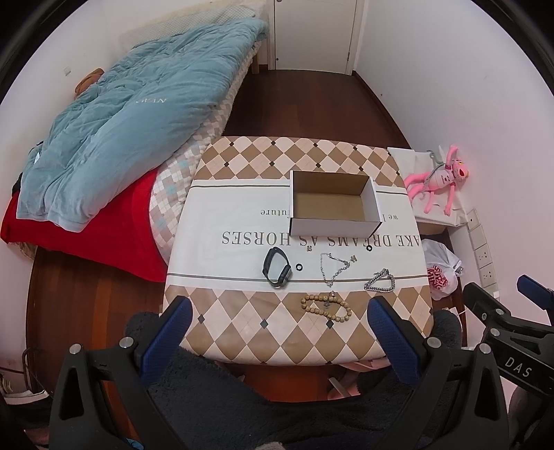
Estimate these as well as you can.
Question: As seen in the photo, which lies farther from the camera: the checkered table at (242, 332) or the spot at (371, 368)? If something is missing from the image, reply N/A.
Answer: the spot at (371, 368)

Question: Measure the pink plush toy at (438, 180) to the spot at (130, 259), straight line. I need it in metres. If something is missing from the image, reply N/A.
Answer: 1.266 m

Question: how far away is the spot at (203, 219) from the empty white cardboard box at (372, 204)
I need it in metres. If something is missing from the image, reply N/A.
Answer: 0.369 m

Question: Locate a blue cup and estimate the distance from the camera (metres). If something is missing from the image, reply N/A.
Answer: N/A

